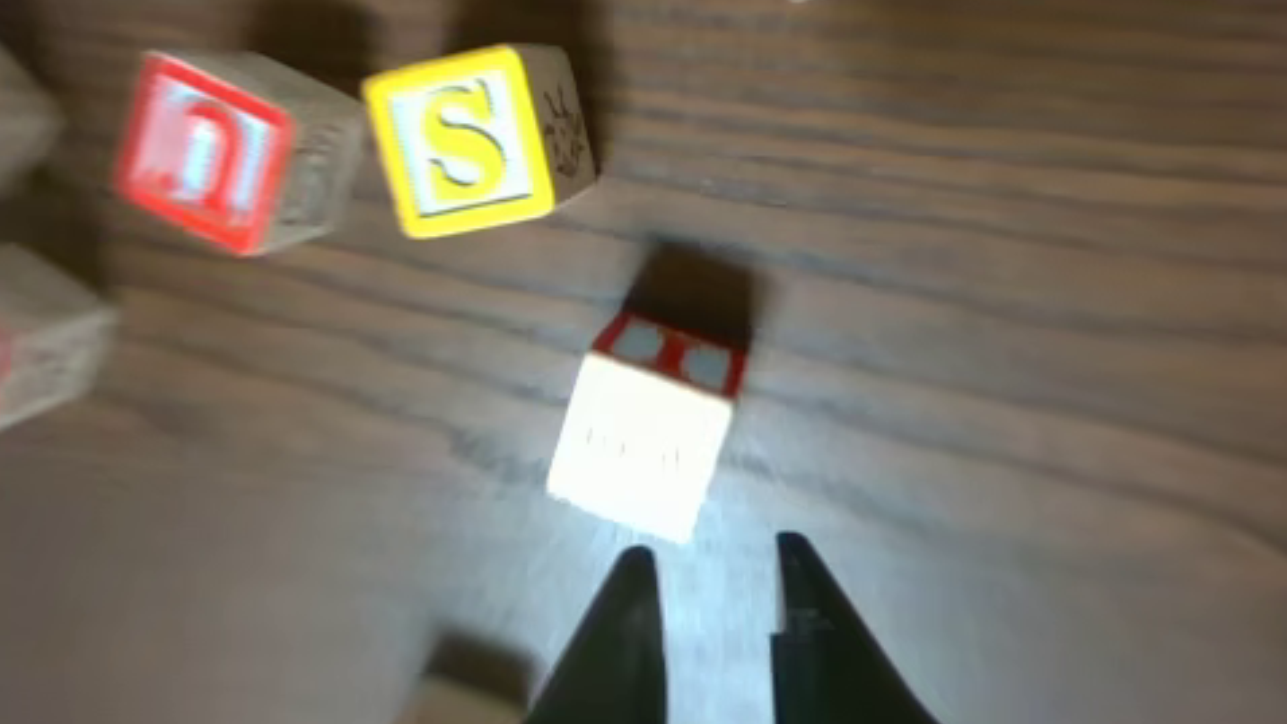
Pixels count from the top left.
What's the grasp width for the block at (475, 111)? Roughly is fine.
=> I'd estimate 4 centimeters.
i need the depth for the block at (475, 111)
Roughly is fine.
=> The depth is 15 centimeters.
